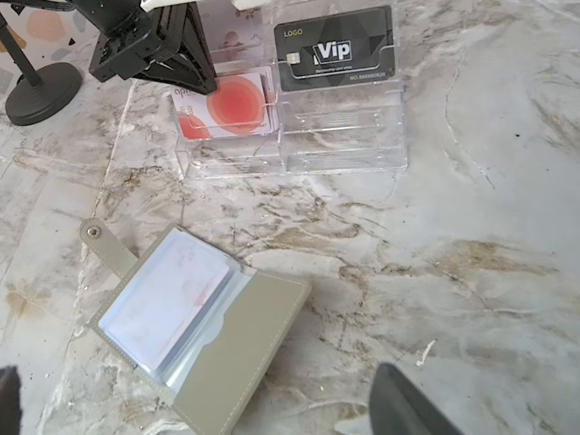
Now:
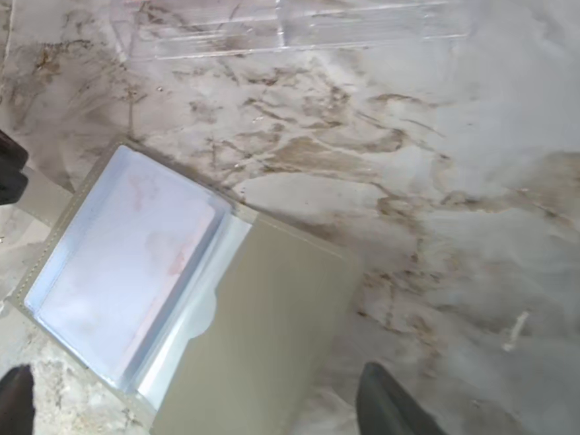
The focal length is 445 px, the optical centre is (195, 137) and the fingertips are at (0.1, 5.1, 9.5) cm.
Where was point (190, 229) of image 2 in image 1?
[211, 278]
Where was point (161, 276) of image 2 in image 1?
[189, 307]
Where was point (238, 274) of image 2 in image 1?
[239, 304]
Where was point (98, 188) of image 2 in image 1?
[155, 254]
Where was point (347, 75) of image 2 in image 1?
[325, 190]
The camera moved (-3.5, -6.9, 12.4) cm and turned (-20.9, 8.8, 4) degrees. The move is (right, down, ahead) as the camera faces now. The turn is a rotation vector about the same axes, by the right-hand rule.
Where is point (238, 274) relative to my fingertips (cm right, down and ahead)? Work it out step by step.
In image 1: (239, 304)
Lens distortion: small
Corrected for the turn = (239, 304) rotated by (20.9, -8.8, -4) degrees = (174, 133)
Shift in y = 133 - 274 = -141 px
Pixels from centre = 133 - 137 = -4 px
Depth = (focal length * move down - pixels from centre * move ahead) / shift = (445 * (-6.9) - (-4) * 12.4) / (-141) = (-3070.5 - (-49.6)) / (-141) = -3020.9 / (-141) = 21.4 cm
Right of the camera ≈ 2.1 cm
Down from the camera ≈ 6.2 cm
Offset = (right, down, depth) - fingertips = (2.1, 6.2, 21.4) - (0.1, 5.1, 9.5) = (2.0, 1.1, 11.9) cm
Between the fingers? no
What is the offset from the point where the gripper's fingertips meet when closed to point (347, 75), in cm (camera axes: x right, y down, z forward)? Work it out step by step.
In image 1: (325, 190)
Lens distortion: small
Corrected for the turn = (325, 190) rotated by (20.9, -8.8, -4) degrees = (253, 19)
Shift in x = 253 - 347 = -94 px
Pixels from centre = 253 - 195 = 58 px
Depth = (focal length * move right - pixels from centre * move ahead) / shift = (445 * (-3.5) - 58 * 12.4) / (-94) = (-1557.5 - 719.2) / (-94) = -2276.7 / (-94) = 24.2 cm
Right of the camera ≈ 8.3 cm
Down from the camera ≈ -3.1 cm
Offset = (right, down, depth) - fingertips = (8.3, -3.1, 24.2) - (0.1, 5.1, 9.5) = (8.2, -8.2, 14.7) cm
Between the fingers? no
